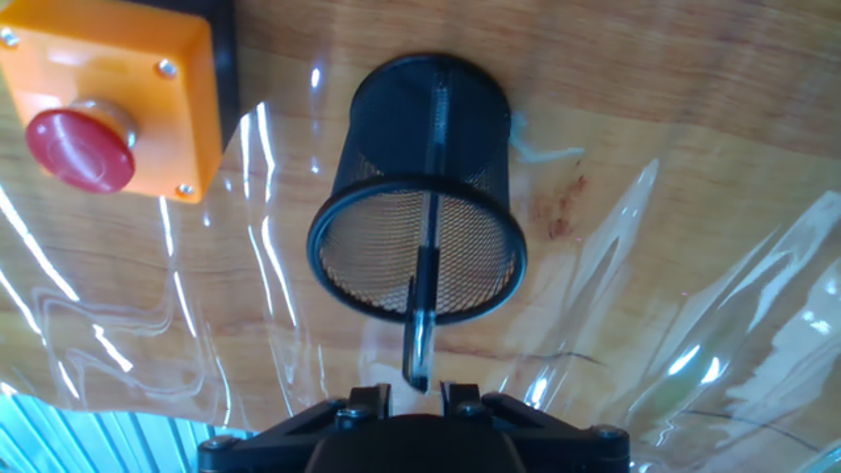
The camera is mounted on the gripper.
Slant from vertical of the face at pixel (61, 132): 86 deg
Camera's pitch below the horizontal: 43 deg
